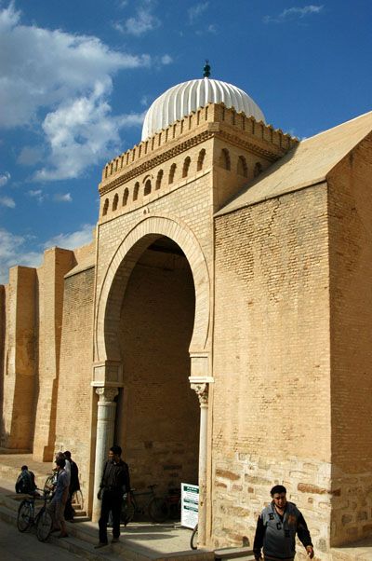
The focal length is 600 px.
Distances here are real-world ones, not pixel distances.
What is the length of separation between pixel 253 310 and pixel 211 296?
1.06 m

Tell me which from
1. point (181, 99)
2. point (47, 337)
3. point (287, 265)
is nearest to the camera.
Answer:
point (287, 265)

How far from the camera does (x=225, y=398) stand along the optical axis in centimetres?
957

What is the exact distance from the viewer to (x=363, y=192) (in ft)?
29.5

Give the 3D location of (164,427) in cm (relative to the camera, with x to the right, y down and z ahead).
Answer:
(-50, 335, 1368)

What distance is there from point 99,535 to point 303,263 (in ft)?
17.4

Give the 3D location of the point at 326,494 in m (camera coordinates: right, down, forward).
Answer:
(1.79, 2.71, 7.58)

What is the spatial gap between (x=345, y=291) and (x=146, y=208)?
5379 mm

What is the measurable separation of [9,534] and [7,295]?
15.4 meters

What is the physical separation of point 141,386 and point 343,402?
6.34 metres

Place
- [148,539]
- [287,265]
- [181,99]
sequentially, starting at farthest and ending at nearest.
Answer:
[181,99] → [148,539] → [287,265]

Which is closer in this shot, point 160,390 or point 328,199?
point 328,199

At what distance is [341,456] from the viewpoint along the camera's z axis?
25.6 ft

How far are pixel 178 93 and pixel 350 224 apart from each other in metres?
6.52

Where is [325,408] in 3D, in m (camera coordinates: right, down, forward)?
(1.83, 1.68, 7.86)

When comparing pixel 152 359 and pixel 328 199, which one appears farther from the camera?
pixel 152 359

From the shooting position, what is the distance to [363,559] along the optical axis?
22.9ft

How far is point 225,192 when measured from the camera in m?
10.9

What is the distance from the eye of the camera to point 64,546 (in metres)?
9.55

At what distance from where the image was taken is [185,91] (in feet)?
44.2

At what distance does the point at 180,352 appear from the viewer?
14.3 m

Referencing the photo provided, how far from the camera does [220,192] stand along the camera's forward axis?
10.8 m
